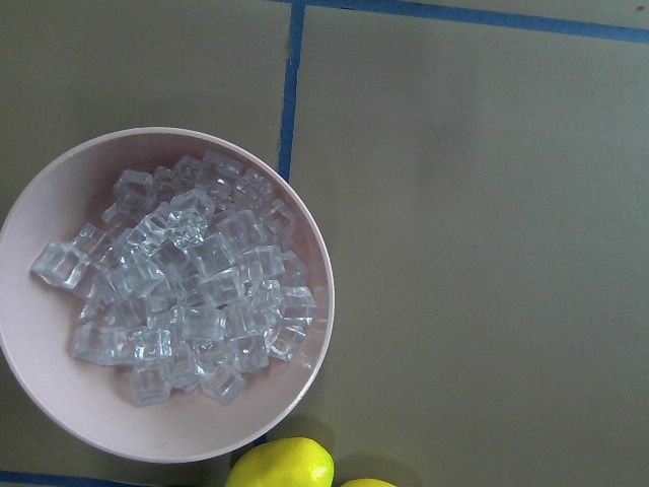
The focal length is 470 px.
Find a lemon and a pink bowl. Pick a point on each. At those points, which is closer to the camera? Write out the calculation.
Lemon: at (287, 462), depth ≈ 34.9 cm
Pink bowl: at (84, 396), depth ≈ 30.9 cm
Compare the depths: 30.9 < 34.9
Answer: pink bowl
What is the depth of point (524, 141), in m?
0.366
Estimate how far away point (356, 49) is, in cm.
35.6
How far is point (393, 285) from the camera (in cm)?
37.5
